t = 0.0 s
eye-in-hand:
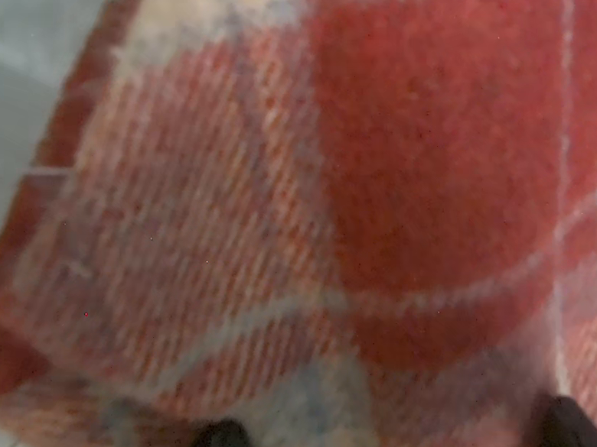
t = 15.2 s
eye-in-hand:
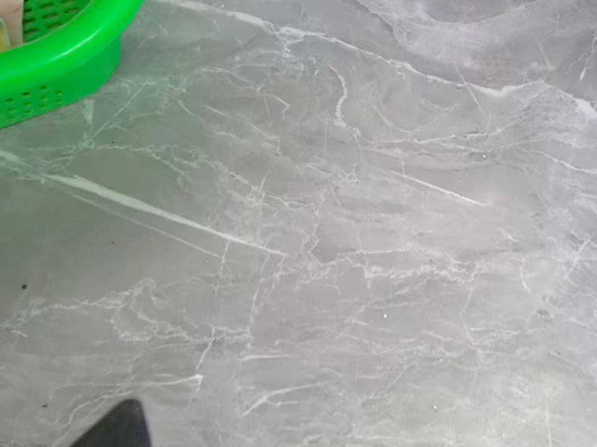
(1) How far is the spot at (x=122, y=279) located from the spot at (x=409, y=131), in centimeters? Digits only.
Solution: 18.0
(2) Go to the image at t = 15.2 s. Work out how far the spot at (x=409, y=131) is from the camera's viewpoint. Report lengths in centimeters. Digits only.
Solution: 32.2
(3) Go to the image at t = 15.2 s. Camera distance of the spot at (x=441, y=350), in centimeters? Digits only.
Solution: 29.5
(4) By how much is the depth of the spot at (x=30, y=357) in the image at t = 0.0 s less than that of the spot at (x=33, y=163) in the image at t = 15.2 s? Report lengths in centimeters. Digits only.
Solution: 20.9
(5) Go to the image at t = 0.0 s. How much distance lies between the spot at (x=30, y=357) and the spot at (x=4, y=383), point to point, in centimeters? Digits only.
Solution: 0.7
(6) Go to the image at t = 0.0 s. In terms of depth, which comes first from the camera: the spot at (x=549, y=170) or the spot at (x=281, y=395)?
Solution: spot at (x=549, y=170)
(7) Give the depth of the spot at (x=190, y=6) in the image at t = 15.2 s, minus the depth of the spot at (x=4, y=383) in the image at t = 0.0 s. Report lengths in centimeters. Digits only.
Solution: 22.9
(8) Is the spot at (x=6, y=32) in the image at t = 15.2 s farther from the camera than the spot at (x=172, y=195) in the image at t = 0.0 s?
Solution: Yes.
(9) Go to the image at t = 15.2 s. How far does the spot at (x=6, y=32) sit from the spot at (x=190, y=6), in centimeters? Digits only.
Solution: 9.8
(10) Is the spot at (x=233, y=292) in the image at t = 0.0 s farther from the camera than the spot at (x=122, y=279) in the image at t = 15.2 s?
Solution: No.
